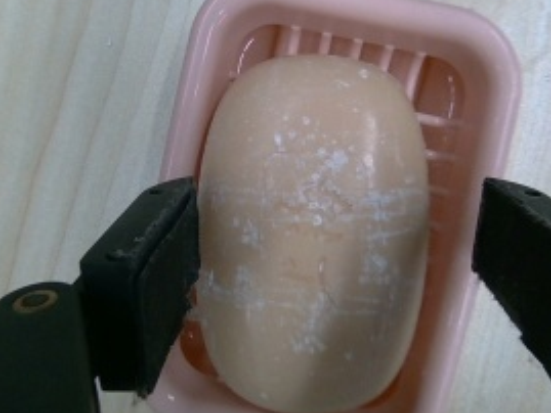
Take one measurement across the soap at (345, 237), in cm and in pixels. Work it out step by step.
Real size ≈ 4.6 cm
Edges: (200, 232), (427, 240)
Size in pixels = sqrt((427 - 200)^2 + (240 - 232)^2) = 227 px
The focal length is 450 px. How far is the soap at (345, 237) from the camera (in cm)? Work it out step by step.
Distance = focal length * real size / size in pixels = 450 * 4.6 / 227 = 9.1 cm
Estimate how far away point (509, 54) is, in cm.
11.6
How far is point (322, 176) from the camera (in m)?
0.099
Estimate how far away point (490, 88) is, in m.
0.116
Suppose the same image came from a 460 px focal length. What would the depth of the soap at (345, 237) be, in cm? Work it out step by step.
Distance = focal length * real size / size in pixels = 460 * 4.6 / 227 = 9.3 cm
